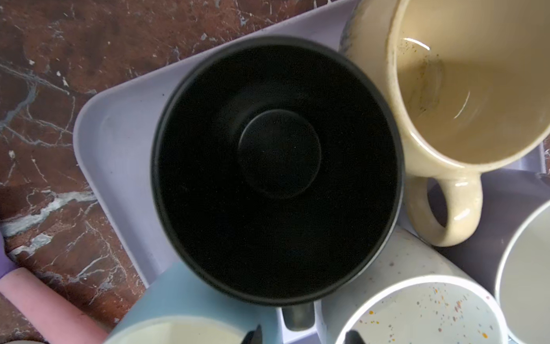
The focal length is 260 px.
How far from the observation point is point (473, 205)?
0.120 metres

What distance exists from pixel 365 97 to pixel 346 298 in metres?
0.085

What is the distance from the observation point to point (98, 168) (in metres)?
0.191

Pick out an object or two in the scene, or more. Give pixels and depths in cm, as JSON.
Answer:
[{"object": "tray", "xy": [118, 119], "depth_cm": 19.0}, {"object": "black mug", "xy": [278, 165], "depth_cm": 17.2}]

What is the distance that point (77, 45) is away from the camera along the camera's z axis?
0.189 m

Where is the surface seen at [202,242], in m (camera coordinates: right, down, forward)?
(-0.028, 0.027, 0.108)

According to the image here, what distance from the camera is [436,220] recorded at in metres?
0.149

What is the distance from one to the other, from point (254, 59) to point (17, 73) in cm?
18.1

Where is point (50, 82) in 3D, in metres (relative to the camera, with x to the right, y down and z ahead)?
(-0.142, -0.052, 0.192)

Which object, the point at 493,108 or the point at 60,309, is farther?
the point at 60,309

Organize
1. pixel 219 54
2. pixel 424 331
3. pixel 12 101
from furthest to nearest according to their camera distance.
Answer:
1. pixel 12 101
2. pixel 424 331
3. pixel 219 54

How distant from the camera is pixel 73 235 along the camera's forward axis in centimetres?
20.7

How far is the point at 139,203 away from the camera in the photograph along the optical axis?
19.9 centimetres

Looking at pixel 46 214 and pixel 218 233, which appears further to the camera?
pixel 46 214

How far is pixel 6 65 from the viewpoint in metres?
0.191

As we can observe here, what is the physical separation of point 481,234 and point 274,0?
0.181 m

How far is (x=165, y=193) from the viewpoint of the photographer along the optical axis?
0.096m

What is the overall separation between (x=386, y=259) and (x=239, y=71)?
0.340ft
